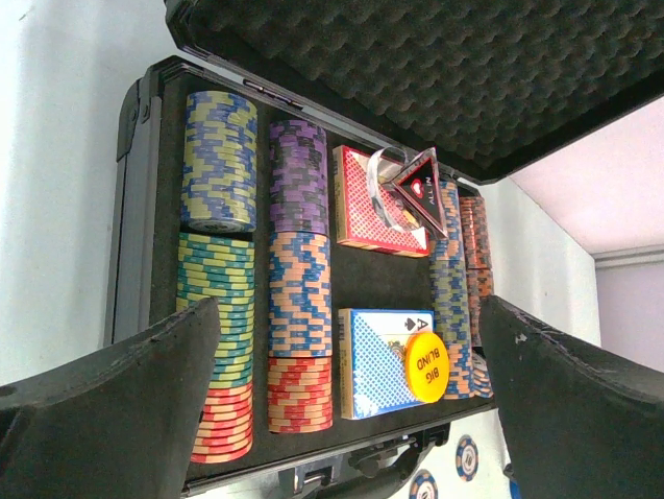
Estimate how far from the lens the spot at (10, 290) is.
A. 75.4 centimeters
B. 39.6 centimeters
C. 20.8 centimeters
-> C.
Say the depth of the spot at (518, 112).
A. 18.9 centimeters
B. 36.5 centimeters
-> B.
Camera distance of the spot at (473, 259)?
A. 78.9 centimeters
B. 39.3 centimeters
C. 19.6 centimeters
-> B.
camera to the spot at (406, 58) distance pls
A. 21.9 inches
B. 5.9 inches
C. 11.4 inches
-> C.
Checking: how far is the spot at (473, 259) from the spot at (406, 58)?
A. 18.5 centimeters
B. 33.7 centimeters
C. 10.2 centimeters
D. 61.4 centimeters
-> A.
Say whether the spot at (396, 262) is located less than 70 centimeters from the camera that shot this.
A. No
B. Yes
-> B.
